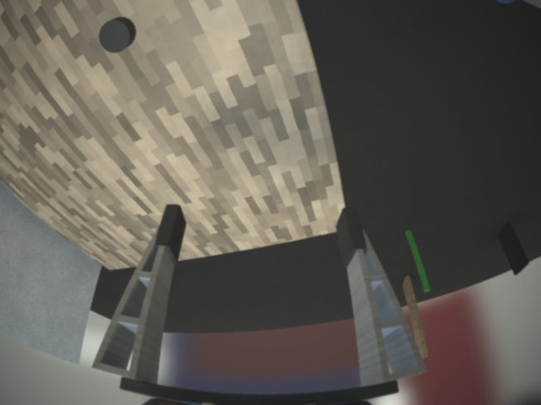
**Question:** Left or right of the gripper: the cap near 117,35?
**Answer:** left

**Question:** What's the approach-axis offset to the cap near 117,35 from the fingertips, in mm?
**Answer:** roughly 155 millimeters

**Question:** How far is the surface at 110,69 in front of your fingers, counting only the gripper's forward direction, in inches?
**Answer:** roughly 6.8 inches

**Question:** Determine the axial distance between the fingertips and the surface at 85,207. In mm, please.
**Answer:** roughly 179 millimeters

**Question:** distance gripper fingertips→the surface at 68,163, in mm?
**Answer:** roughly 368 millimeters

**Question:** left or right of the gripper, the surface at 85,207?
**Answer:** left

